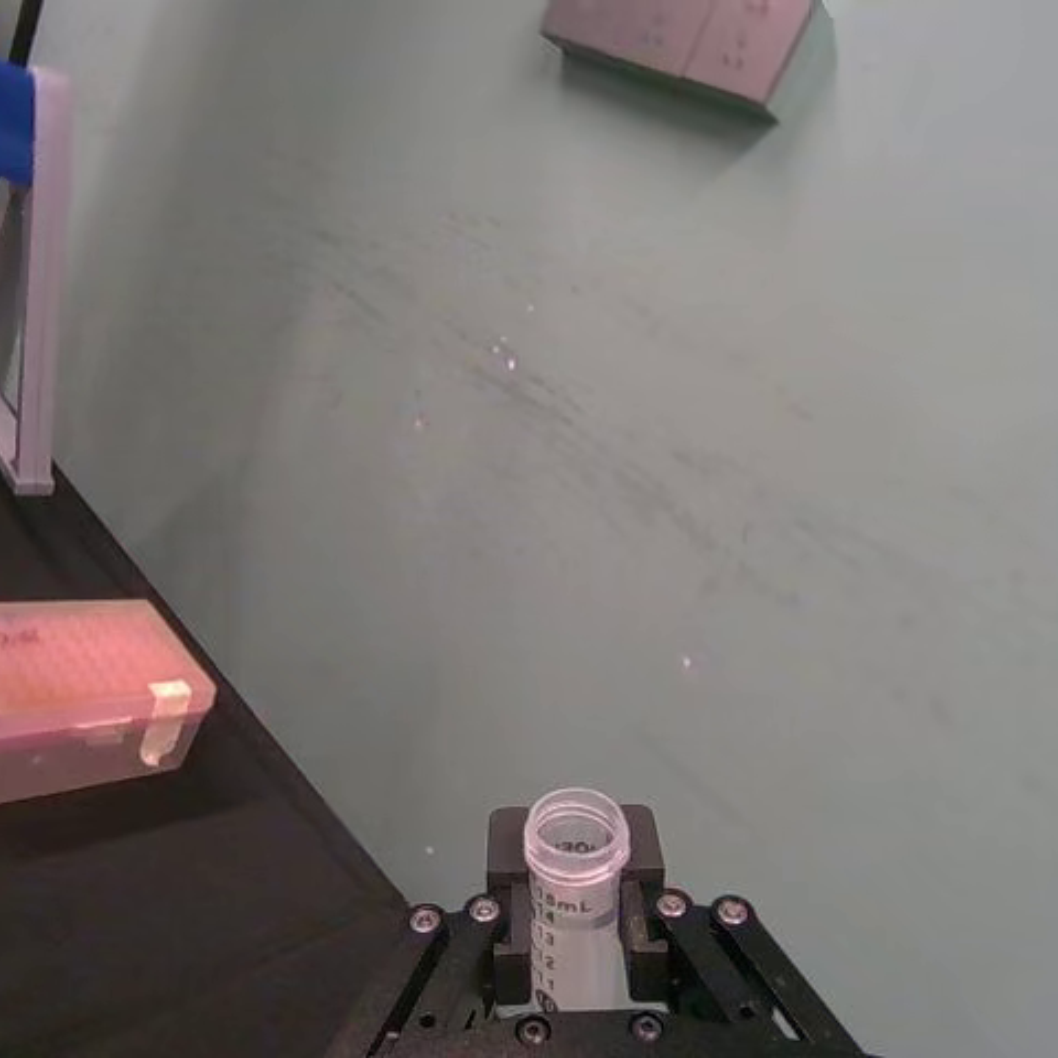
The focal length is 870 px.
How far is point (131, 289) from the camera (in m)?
1.274
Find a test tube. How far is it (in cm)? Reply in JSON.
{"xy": [576, 832], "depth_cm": 14.9}
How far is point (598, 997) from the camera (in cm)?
14.3
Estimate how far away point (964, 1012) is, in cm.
60.8
